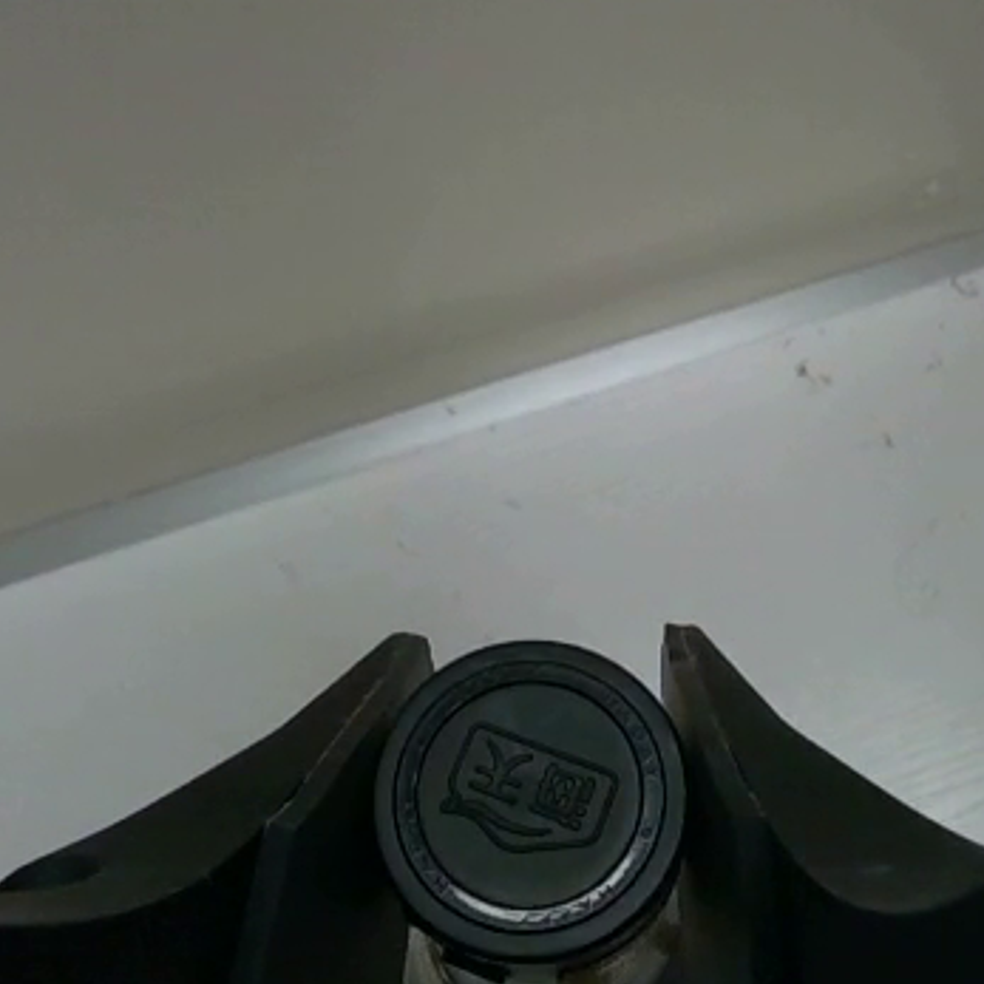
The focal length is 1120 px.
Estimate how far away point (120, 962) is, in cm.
5.1
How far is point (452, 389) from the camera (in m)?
0.467
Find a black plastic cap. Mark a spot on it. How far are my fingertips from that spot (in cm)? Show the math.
Where the fingertips would meet: pixel (546, 656), depth ≈ 14.9 cm
Black plastic cap: pixel (531, 778), depth ≈ 10.8 cm
Ahead = object depth - fingertip depth = 10.8 - 14.9 = -4.1 cm
Right of the fingertips ≈ 0.0 cm
Down from the fingertips ≈ 0.6 cm
Total distance = sqrt(ahead^2 + right^2 + down^2) = sqrt((-4.1)^2 + 0.0^2 + 0.6^2) = 4.1 cm
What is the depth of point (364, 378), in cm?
45.1
